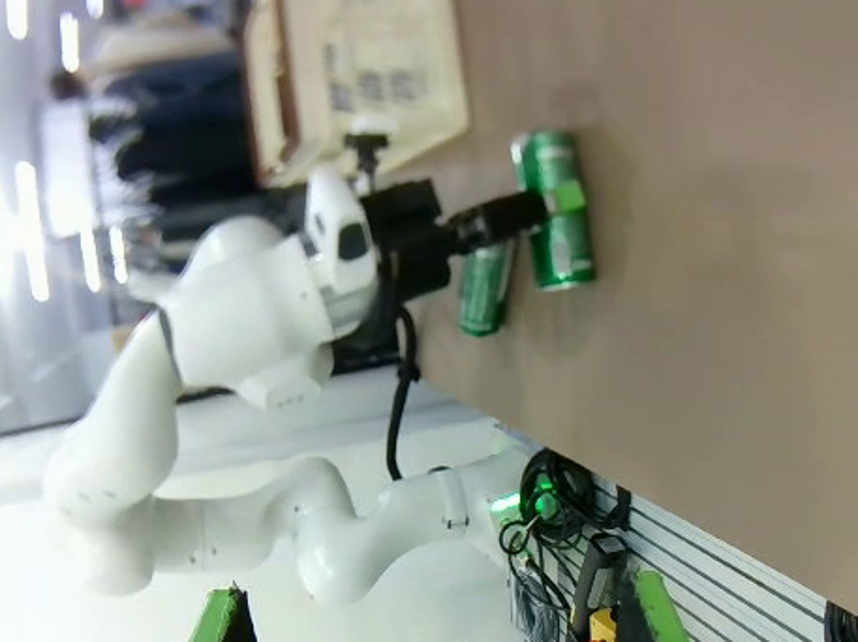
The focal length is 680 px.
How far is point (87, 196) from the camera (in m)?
2.61
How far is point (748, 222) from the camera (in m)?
0.38
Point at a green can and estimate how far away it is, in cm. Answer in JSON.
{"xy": [547, 154], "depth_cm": 52.5}
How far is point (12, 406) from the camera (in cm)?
255.4
